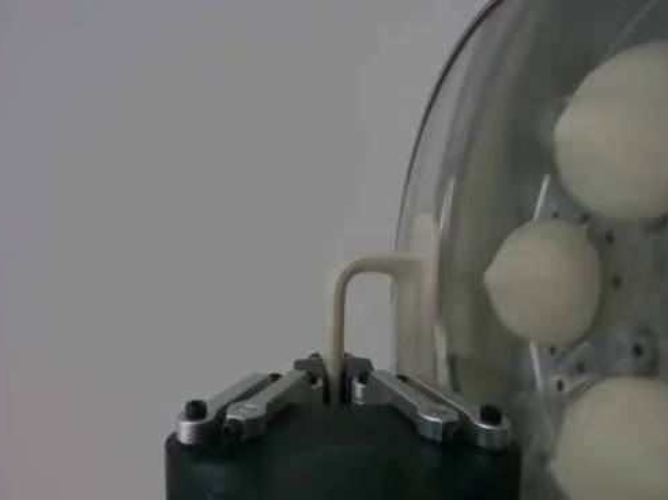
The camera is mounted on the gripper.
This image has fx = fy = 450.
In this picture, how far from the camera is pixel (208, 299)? 51.7 centimeters
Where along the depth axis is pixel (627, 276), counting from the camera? 24.2 centimeters
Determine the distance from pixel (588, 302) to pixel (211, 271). 38.8 centimeters
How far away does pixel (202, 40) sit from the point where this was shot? 51.7 centimeters
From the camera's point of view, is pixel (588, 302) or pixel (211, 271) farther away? pixel (211, 271)
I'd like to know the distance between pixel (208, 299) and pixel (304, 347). 12.4 centimeters
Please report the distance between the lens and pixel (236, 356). 51.7 centimeters
